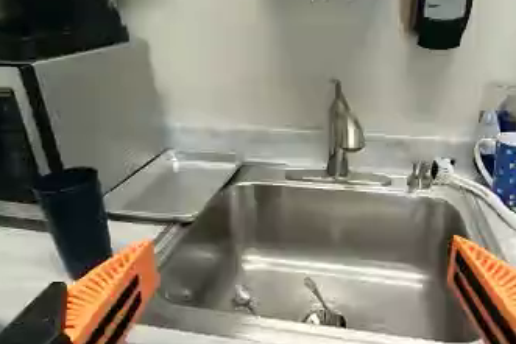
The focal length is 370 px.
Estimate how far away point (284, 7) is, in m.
0.88
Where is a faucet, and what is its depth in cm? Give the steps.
Position in the image: (345, 136)
Edge pixels: (344, 178), (347, 100)
Span in pixels = sqrt((347 - 344)**2 + (178 - 100)**2) = 78 px
Real span ~ 18.3 cm
Distance = focal length * real span / span in pixels = 370 * 18.3 / 78 = 86.8 cm
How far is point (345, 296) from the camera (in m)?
0.84
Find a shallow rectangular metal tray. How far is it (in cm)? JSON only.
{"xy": [172, 187], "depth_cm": 87.7}
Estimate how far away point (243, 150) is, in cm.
101.1
